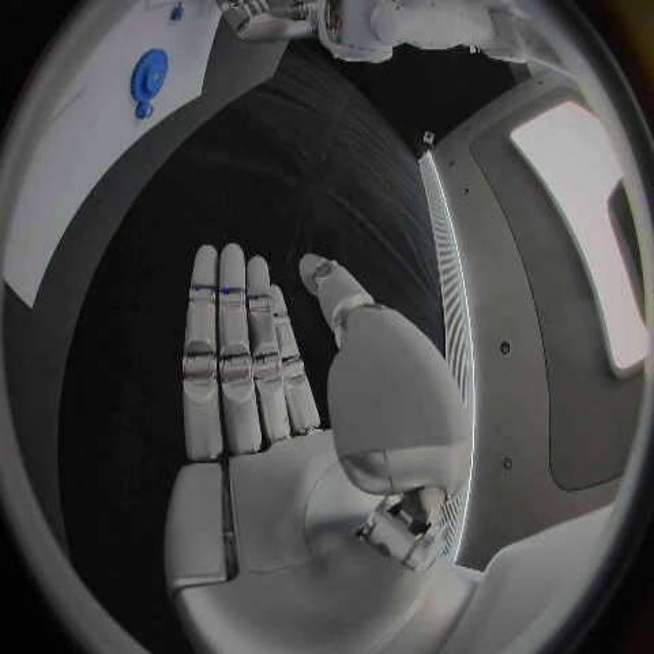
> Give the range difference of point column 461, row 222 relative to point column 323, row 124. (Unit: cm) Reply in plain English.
Point column 461, row 222 is farther by 65.9 centimetres.
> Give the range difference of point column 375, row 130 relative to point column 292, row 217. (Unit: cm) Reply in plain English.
Point column 375, row 130 is farther by 66.8 centimetres.
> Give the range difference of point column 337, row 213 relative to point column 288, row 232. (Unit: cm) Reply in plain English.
Point column 337, row 213 is farther by 17.7 centimetres.
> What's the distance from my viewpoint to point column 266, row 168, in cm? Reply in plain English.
Estimated at 65.6 centimetres.
